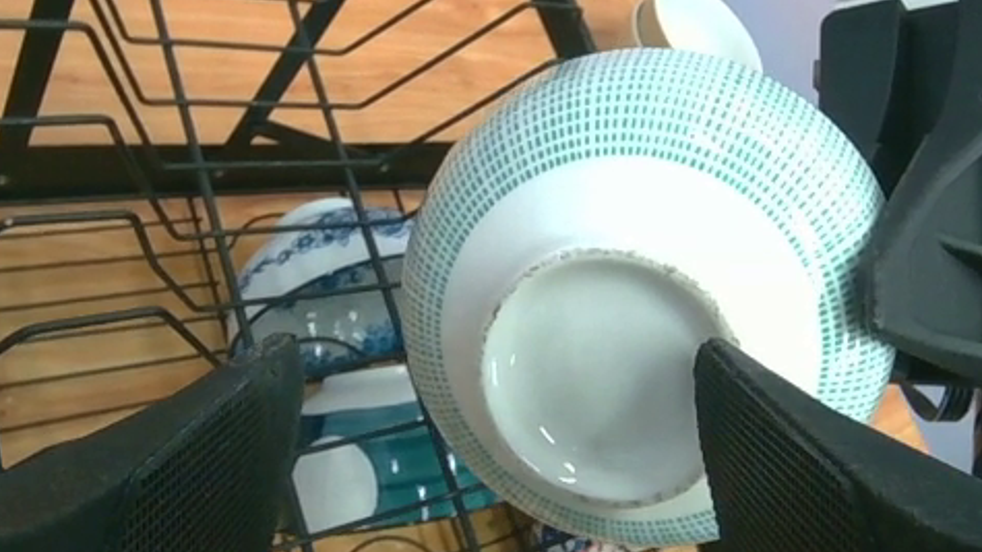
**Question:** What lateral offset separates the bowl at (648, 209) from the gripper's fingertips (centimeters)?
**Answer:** right by 3 centimeters

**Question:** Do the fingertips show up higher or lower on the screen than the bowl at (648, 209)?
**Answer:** lower

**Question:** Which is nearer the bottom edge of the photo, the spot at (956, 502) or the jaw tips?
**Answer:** the spot at (956, 502)

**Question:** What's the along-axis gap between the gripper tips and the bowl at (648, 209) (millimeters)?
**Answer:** about 22 millimeters

